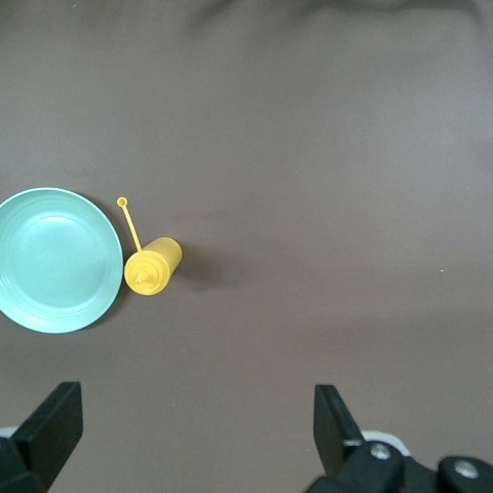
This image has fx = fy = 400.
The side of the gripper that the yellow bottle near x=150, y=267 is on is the left.
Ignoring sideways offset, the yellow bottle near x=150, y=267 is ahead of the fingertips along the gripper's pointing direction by 25 cm.
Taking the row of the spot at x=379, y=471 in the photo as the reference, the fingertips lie above it.
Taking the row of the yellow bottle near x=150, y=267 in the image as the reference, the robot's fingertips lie below it.
